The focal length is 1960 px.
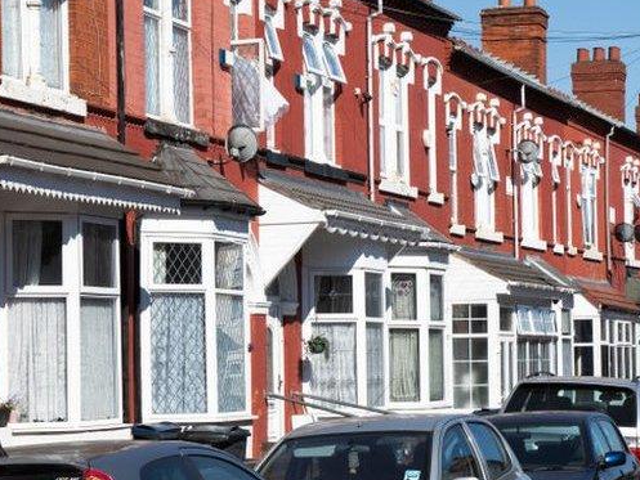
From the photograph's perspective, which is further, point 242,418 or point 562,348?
point 562,348

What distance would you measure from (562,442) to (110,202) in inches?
206

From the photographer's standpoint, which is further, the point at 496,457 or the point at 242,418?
the point at 242,418

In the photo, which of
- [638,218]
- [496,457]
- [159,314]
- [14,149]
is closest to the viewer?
[496,457]

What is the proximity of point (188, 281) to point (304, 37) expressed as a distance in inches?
289

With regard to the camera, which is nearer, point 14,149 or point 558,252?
point 14,149

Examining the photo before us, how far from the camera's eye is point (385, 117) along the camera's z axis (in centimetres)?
3317

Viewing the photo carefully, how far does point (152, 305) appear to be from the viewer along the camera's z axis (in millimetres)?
22296

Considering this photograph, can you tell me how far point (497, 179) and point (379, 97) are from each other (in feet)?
24.1

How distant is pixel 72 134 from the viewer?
20733mm

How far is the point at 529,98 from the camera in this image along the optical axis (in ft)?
140

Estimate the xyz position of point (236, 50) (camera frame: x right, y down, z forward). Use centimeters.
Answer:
(-112, -252, 2613)

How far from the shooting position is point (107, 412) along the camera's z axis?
20.9 m

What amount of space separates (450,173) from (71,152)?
1766cm

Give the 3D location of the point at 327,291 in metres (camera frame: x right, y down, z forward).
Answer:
(0.11, 0.75, 28.60)

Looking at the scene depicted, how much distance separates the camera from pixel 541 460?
1789 centimetres

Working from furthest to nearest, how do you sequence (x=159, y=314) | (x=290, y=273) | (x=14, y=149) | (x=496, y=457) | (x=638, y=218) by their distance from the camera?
1. (x=638, y=218)
2. (x=290, y=273)
3. (x=159, y=314)
4. (x=14, y=149)
5. (x=496, y=457)

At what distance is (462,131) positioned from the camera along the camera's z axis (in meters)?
37.6

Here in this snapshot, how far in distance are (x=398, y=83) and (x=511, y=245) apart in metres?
7.80

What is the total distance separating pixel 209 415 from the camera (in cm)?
2272

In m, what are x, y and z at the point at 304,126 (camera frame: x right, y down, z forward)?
(-0.23, -1.67, 28.89)

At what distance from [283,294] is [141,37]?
5759 millimetres

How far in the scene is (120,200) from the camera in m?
20.0
